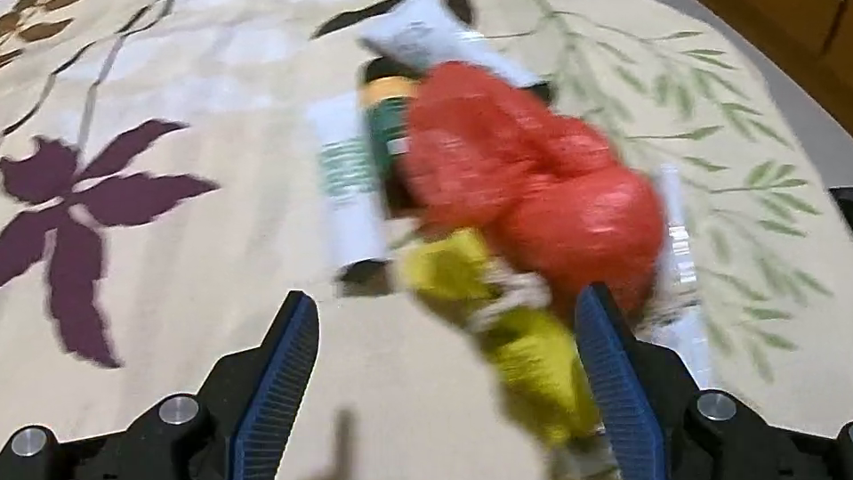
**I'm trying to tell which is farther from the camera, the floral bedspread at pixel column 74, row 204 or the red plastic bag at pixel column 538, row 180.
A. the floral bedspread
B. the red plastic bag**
A

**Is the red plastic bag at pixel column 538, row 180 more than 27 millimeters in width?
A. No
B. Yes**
B

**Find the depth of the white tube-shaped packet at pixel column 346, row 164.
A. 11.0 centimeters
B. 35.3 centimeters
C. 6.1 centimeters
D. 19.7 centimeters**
D

